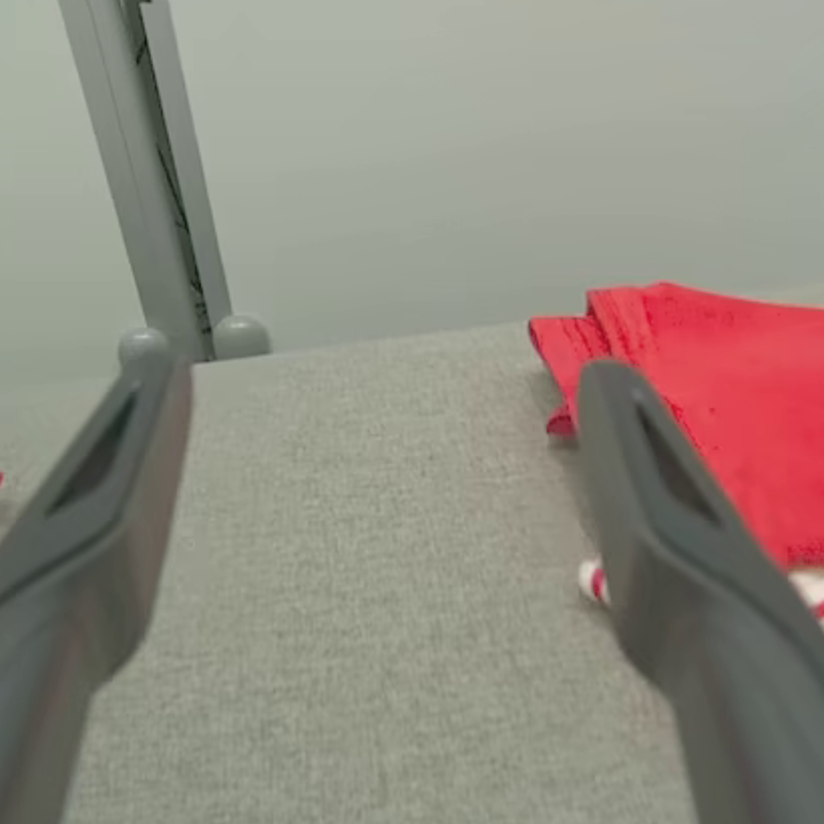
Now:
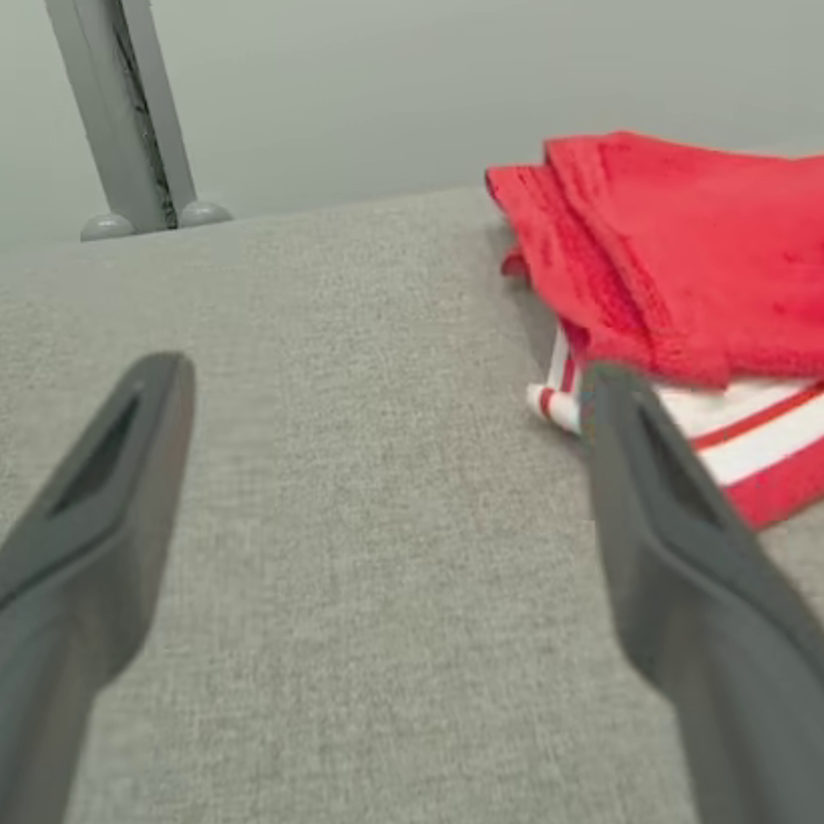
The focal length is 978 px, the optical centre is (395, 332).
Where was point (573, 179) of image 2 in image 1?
[618, 334]
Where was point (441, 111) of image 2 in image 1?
[477, 233]
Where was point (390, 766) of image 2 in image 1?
out of view
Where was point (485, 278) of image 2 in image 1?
[529, 433]
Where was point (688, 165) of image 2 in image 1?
[732, 318]
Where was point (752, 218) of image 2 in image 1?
[803, 389]
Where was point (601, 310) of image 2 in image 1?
hidden
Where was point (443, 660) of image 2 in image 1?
out of view
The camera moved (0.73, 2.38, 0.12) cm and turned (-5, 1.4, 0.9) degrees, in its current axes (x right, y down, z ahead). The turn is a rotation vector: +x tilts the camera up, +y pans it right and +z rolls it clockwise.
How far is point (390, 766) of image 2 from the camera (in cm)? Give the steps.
In image 1: out of view, so can't triangulate
Depth ~ 18.7 cm
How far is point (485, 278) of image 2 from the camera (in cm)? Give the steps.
In image 1: (529, 433)
Lens distortion: small
Corrected for the turn = (529, 433) rotated by (5, -1.4, -0.9) degrees = (505, 345)
Parallax in y = 345 - 278 = 67 px
Pixels from centre = 345 - 332 = 13 px
Depth = (focal length * move down - pixels from centre * move ahead) / parallax = (978 * 2.38 - 13 * 0.12) / 67 = (2327.64 - 1.56) / 67 = 2326.08 / 67 = 34.7 cm
